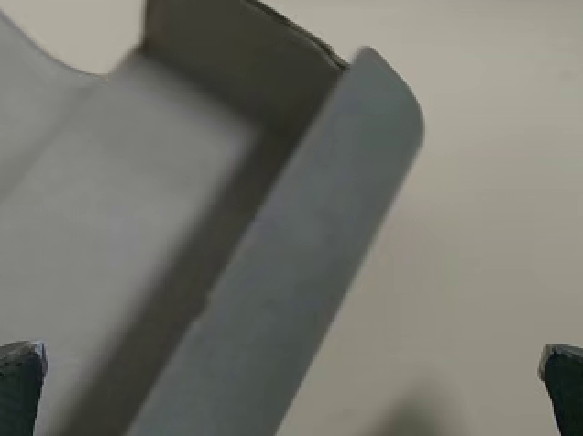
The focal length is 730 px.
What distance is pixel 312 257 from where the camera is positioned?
106 mm

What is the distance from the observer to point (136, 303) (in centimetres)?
12.5

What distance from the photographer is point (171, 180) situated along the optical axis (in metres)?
0.141

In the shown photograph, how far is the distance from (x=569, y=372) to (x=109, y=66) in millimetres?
111

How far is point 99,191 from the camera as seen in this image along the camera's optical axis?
138mm

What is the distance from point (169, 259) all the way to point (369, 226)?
0.039 meters

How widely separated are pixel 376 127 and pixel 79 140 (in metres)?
0.062

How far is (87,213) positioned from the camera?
0.441 feet

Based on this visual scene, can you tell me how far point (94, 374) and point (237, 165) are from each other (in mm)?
51

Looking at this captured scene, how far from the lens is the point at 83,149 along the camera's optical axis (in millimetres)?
143

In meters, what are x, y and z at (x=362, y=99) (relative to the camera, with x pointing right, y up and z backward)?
(0.011, 0.019, -0.119)

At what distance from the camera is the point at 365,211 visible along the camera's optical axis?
4.49 inches

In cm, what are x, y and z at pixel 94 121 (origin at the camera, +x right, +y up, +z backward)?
(-4.1, 2.0, -14.8)

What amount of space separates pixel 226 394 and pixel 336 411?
0.033 metres

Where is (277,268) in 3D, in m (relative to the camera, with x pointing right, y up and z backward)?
(-0.002, -0.007, -0.102)

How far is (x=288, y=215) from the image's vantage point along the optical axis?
0.106m

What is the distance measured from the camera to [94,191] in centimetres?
13.8
